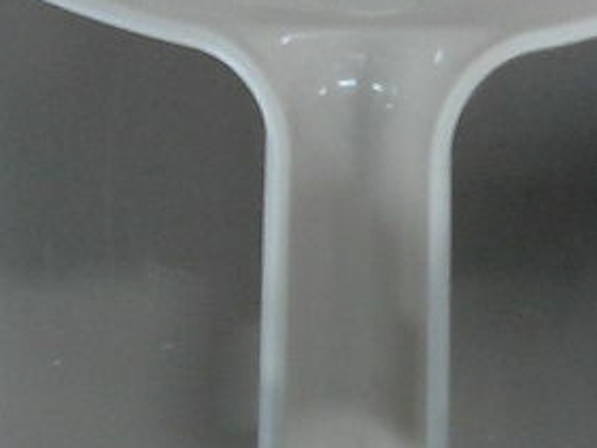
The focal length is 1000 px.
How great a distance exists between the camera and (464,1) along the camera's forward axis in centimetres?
21.0

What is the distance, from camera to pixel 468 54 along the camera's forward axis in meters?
0.165

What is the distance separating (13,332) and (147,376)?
0.035 m

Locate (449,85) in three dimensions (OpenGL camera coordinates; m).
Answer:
(0.025, 0.023, -0.164)

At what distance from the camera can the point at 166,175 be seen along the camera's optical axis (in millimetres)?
234

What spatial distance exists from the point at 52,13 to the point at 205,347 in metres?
0.086

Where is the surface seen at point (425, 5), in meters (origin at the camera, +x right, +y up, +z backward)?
(0.027, 0.046, -0.211)

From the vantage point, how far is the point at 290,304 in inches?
6.49

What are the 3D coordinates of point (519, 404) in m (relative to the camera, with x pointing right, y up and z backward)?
(0.054, -0.045, -0.244)

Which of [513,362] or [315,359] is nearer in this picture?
[315,359]

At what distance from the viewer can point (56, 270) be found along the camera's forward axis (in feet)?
0.786

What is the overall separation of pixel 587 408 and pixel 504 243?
47 millimetres

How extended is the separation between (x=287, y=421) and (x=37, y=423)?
106mm

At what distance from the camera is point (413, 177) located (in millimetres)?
164

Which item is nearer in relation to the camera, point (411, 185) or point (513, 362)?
point (411, 185)

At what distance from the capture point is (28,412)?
0.810 ft

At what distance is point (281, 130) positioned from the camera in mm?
165

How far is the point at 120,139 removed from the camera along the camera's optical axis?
0.764ft

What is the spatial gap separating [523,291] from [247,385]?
0.071 meters

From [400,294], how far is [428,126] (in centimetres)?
2.8

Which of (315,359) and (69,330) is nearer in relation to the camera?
(315,359)
